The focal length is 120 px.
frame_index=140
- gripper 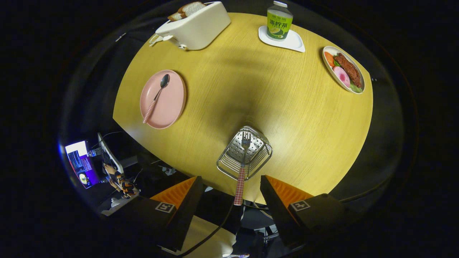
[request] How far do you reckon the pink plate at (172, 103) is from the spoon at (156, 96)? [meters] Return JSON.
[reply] {"estimate_m": 0.071}
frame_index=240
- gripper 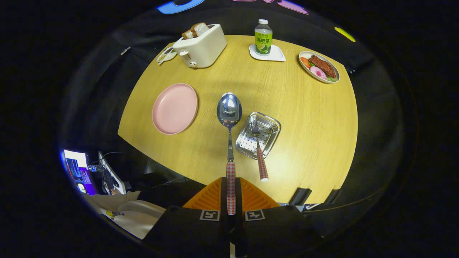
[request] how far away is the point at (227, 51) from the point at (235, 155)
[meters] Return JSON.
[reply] {"estimate_m": 0.500}
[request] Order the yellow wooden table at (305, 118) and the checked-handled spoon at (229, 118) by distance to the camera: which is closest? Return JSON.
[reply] {"estimate": "checked-handled spoon"}
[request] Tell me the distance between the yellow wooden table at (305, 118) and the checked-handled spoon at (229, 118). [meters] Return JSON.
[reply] {"estimate_m": 0.264}
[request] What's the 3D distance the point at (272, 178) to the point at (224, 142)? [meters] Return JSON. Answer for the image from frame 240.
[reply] {"estimate_m": 0.187}
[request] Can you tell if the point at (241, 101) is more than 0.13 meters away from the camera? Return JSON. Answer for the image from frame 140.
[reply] {"estimate": true}
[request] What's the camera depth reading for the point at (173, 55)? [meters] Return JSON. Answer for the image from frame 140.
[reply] {"estimate_m": 0.288}
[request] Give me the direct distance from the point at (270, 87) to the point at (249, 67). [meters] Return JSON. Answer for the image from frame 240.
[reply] {"estimate_m": 0.130}
